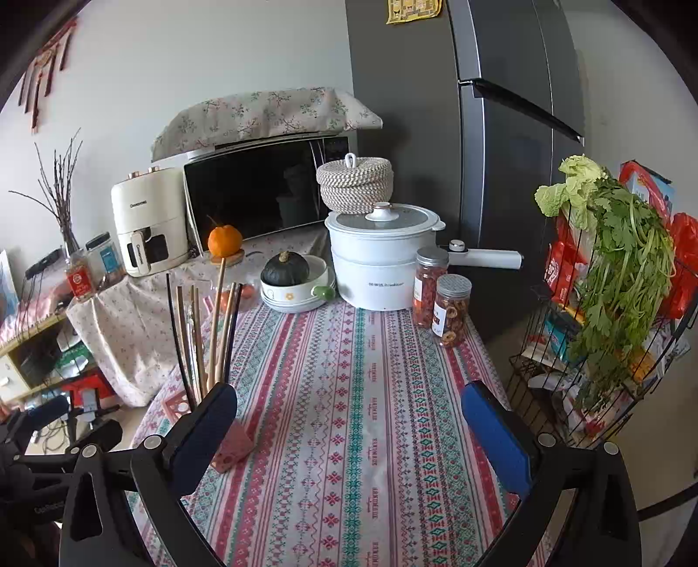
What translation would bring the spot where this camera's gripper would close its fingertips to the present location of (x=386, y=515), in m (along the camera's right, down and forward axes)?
(0.038, 0.193, 0.099)

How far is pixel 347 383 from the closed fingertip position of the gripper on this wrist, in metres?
0.29

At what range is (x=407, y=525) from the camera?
0.703 ft

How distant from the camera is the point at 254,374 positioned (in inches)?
16.84

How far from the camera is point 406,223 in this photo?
488 mm

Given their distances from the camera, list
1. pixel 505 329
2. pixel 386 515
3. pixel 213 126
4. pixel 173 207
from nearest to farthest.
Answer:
1. pixel 386 515
2. pixel 213 126
3. pixel 173 207
4. pixel 505 329

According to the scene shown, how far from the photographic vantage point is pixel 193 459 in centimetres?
6.9

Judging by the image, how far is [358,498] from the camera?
250 mm

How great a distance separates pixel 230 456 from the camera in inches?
10.98

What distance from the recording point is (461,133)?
0.50 metres

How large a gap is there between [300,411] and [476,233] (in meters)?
0.55

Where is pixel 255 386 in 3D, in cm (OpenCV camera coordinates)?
(-15.5, 13.0, 40.7)

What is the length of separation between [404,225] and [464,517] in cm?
47.0

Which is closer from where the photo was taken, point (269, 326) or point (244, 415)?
point (244, 415)

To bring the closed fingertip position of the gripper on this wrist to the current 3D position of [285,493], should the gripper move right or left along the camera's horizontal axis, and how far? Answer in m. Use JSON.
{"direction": "left", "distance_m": 0.079}

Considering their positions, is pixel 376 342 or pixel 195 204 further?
pixel 195 204

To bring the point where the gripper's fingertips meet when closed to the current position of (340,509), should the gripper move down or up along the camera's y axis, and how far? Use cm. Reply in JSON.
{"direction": "down", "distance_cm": 19.1}

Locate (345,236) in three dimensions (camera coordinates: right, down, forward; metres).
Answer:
(-0.009, -0.126, 0.469)

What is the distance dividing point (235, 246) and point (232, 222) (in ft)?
0.40

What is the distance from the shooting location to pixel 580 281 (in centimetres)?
30.6

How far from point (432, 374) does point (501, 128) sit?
0.58 m

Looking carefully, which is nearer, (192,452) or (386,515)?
(192,452)

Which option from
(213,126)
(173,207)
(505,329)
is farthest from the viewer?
(505,329)

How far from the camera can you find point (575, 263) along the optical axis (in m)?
0.31

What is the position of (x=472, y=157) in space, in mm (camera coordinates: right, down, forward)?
(282, -347, 509)

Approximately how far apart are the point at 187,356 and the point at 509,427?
32.7 centimetres

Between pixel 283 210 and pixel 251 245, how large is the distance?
135mm
